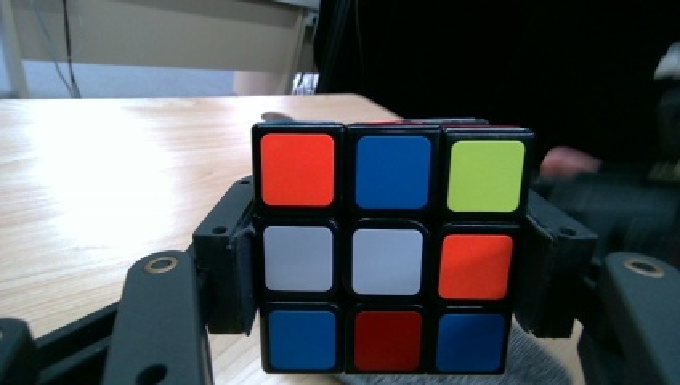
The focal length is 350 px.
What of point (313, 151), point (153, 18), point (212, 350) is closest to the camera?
point (313, 151)

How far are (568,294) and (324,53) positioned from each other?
1602mm

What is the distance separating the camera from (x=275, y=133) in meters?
0.077

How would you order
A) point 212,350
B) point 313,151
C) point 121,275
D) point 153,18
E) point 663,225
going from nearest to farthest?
point 313,151
point 663,225
point 212,350
point 121,275
point 153,18

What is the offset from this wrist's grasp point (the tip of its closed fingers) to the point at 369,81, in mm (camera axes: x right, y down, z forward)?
(119, -489, 1387)

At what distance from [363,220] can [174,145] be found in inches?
13.24

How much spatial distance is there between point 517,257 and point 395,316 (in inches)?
1.23

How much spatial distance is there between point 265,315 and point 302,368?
0.017 m

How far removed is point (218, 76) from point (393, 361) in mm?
1857

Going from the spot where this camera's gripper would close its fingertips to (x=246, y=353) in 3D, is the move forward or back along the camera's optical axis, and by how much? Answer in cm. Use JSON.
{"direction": "forward", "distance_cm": 8.1}

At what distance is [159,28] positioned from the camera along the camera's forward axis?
1.392 m

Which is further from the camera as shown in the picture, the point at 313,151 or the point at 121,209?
the point at 121,209

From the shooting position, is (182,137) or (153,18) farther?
(153,18)

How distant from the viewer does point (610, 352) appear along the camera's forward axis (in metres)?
0.067

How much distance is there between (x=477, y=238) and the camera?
3.09 inches

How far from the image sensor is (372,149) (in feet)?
0.251

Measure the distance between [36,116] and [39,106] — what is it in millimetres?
23

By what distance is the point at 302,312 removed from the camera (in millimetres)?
84

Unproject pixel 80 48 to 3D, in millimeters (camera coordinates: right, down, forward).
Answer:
(-931, -517, 1241)

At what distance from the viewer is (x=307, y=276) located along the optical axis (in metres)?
0.083

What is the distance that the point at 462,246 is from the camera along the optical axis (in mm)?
79

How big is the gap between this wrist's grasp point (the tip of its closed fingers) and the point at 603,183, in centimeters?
13.3

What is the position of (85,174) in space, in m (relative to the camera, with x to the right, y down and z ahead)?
(-0.210, -0.015, 0.285)

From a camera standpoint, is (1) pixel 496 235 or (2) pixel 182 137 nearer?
(1) pixel 496 235

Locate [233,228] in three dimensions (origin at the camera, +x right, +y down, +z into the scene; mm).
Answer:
(-23, 8, 76)

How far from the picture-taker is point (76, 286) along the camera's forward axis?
20.0 cm

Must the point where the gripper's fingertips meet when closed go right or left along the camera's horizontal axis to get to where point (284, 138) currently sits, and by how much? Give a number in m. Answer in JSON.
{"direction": "left", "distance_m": 0.022}
